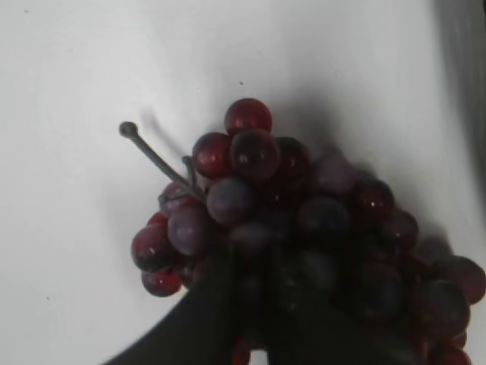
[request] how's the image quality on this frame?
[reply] a bit soft and grainy, dark at the bottom
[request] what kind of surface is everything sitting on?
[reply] a plain white surface
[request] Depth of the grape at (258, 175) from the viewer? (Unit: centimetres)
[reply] The grape at (258, 175) sits about 12.1 centimetres away.
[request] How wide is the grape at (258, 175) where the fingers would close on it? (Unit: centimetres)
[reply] Maybe 1.7 centimetres.
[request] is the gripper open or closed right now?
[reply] Can't tell for sure, the dark shape at the bottom edge is too blurry to make out separate fingers.
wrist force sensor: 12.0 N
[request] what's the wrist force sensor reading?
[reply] 12.0 N
